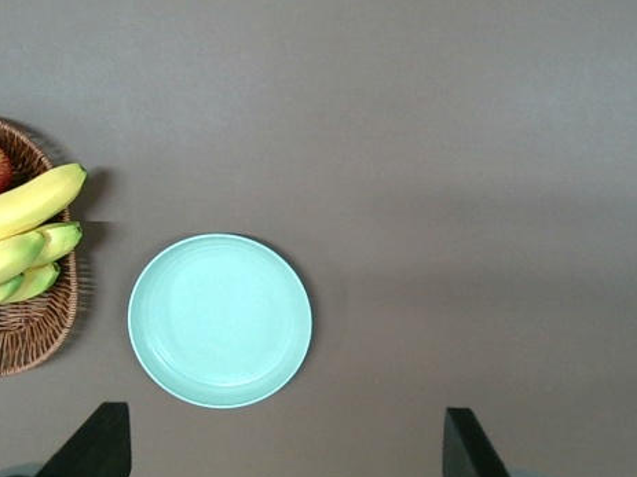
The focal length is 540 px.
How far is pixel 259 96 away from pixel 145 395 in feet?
1.197

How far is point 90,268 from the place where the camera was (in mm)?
591

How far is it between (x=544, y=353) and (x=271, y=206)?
0.360 metres

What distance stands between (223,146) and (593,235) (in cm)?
42.3

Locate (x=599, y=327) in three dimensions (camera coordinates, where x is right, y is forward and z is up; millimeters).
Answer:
(327, 616, -104)

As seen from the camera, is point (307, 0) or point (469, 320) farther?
point (469, 320)

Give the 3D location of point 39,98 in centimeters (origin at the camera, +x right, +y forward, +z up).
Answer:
(-29.2, 55.5, 14.7)

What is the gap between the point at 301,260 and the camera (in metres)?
0.594

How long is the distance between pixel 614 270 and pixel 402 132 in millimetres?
292

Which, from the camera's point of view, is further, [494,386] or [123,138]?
[494,386]

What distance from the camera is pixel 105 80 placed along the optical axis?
554 mm

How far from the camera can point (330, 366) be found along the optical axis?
618 millimetres

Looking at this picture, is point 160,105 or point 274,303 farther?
point 274,303

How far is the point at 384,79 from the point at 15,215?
0.386 metres

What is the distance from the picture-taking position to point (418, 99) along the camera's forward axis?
564mm

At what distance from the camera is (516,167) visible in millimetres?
580

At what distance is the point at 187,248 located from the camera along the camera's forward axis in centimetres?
58.1

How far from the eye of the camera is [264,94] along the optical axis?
0.560m

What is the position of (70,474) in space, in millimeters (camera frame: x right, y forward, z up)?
(-54, 115, -51)

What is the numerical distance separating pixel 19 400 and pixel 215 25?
0.480m

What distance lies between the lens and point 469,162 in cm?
57.8
